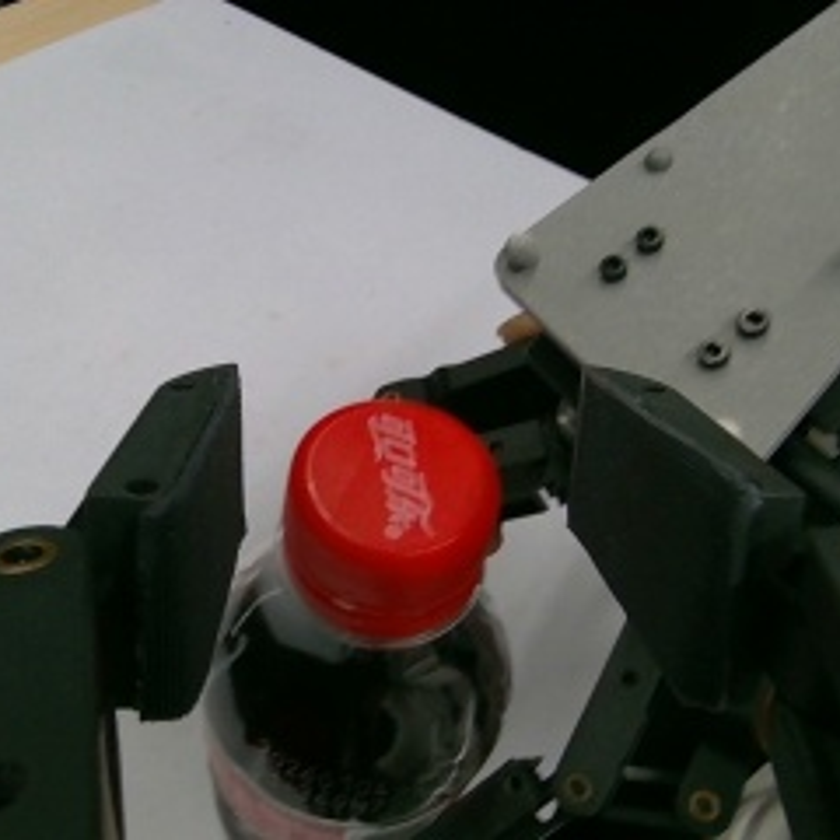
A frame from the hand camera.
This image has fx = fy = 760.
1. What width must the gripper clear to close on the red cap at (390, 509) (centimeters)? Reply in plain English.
For the red cap at (390, 509), the width is 3.1 centimeters.
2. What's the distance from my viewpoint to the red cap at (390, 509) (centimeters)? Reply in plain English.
The red cap at (390, 509) sits 10.7 centimeters from the camera.
